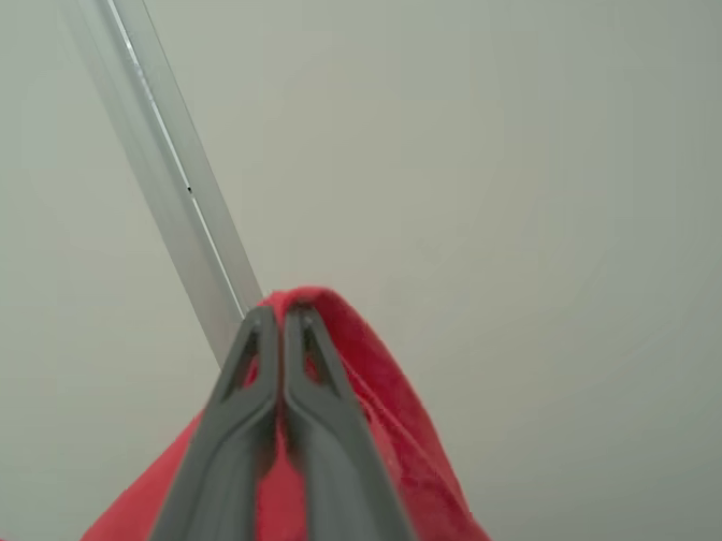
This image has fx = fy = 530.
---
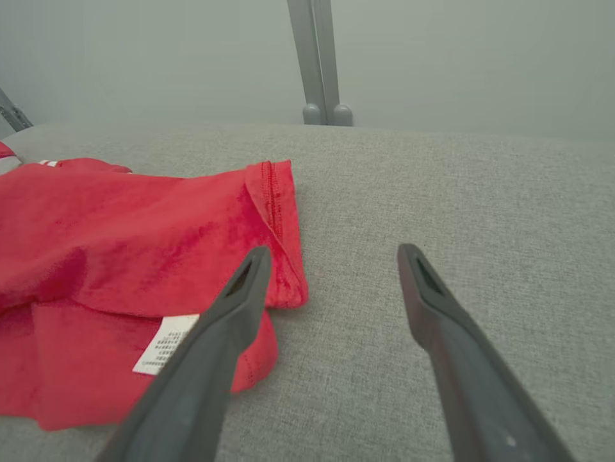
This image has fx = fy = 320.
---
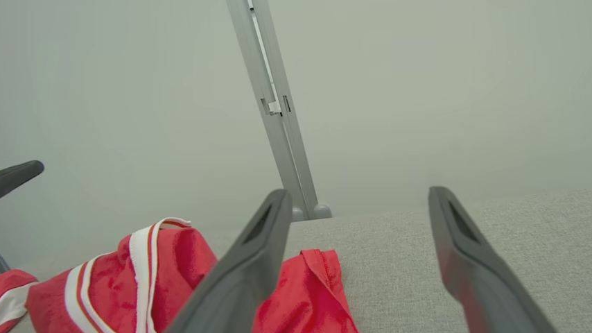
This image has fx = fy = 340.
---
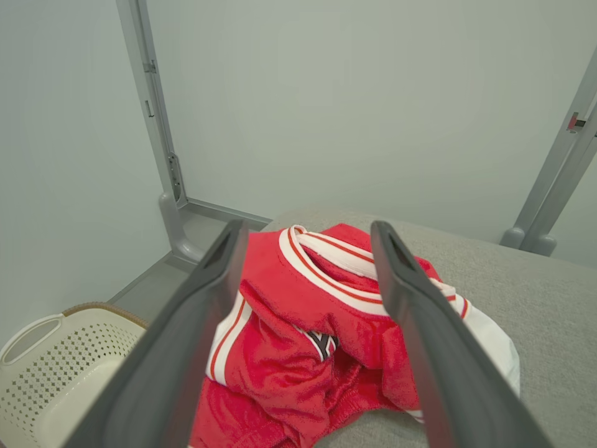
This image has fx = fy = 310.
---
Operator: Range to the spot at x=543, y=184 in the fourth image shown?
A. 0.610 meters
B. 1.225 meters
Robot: A
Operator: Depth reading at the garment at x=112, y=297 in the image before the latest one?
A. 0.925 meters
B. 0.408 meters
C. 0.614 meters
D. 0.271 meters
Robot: D
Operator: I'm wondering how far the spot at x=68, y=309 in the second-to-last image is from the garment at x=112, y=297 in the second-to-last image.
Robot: 0.028 meters
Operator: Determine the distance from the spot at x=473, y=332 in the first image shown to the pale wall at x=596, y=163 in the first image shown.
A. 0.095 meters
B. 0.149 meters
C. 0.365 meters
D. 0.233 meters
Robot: B
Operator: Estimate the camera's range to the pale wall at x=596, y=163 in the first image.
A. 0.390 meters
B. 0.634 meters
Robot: A
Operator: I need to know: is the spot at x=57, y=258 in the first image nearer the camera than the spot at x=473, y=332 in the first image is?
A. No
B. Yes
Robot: A
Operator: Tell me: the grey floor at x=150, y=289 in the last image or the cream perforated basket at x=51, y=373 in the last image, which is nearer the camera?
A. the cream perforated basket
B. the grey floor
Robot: A
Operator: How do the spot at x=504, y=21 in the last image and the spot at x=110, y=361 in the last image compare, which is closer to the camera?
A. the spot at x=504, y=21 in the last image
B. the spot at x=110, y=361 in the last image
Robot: A
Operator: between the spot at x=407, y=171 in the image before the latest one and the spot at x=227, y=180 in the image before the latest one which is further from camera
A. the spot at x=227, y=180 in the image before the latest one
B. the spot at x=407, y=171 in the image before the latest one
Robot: A
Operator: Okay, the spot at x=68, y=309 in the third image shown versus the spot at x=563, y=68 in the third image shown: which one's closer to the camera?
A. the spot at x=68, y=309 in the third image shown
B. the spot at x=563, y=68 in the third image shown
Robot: A
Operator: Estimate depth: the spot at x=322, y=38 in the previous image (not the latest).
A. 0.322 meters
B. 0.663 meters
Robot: B
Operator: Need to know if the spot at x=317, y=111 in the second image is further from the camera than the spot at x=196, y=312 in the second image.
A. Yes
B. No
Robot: A
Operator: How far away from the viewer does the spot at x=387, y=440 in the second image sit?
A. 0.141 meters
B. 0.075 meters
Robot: A
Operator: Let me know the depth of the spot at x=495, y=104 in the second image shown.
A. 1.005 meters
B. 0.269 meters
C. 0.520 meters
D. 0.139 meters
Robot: C
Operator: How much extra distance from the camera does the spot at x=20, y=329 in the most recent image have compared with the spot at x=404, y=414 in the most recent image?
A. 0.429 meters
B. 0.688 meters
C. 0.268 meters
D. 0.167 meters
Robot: C
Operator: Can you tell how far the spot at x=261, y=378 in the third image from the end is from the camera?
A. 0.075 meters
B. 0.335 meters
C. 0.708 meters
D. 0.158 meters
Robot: D
